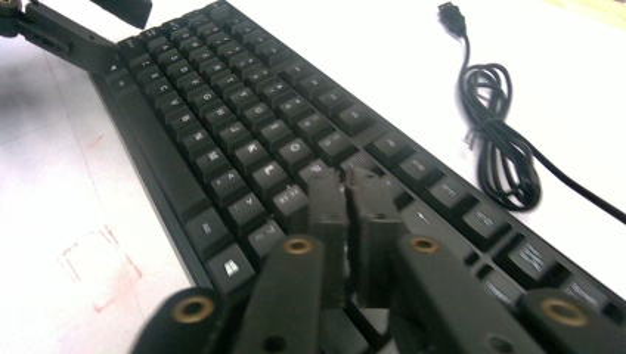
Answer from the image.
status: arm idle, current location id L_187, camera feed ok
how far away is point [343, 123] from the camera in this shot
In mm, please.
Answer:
180 millimeters
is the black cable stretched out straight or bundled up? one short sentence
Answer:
most of the cable is bundled up in loops, with its ends sticking out.
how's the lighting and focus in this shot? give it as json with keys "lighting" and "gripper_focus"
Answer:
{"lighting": "bright, with a washed-out white background", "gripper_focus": "blurry"}
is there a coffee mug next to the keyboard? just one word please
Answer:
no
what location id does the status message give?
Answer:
it's L_187
